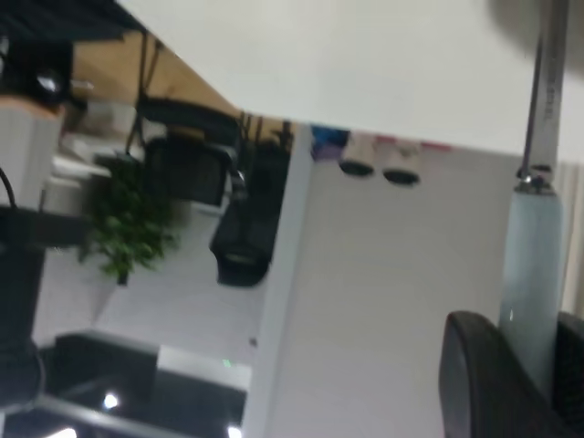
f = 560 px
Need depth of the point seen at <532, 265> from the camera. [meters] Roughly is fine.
0.1 m, roughly.

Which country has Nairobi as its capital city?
Nairobi is the capital of Kenya.

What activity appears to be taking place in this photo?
A gripper seems to be holding or moving a utensil near a white surface.

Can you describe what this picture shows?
A dark gripper holds a slim utensil with a pale blue-grey handle beside a white surface, with a blurry room containing black chairs and a green plant in the background.

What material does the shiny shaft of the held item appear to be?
It appears to be made of metal.

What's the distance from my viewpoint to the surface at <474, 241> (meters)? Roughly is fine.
Approximately 1.5 m.

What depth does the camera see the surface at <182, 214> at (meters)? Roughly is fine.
Around 5.5 m.

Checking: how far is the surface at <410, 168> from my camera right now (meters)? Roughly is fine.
Approximately 1.4 m.

